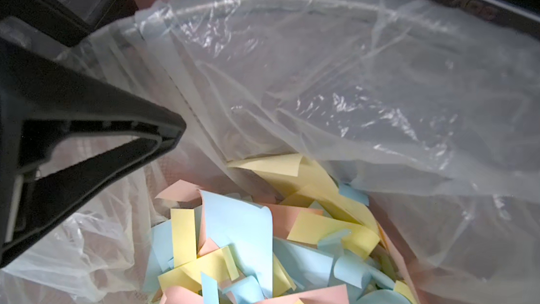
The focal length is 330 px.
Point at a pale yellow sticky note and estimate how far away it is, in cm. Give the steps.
Pixel: (312, 227)
Edge pixels: (294, 224), (376, 245)
Size in the image = sqrt((376 - 294)^2 + (245 - 224)^2) = 85 px
Actual size: about 5.1 cm
Depth = focal length * actual size / size in the image = 330 * 5.1 / 85 = 19.8 cm
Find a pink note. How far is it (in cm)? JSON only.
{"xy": [328, 302], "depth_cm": 18.7}
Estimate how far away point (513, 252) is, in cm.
9.6
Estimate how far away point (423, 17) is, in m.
0.086
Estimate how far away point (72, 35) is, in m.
0.127
